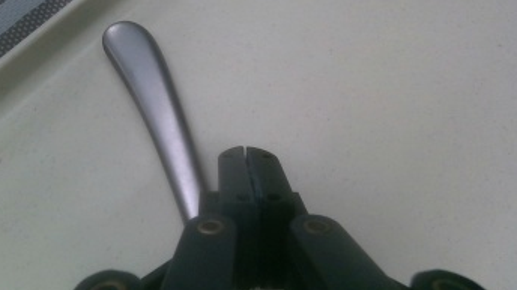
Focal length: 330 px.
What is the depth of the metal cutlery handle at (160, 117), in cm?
12.2
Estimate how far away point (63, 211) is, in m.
0.111
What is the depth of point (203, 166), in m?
0.114
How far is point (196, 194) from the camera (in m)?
0.100
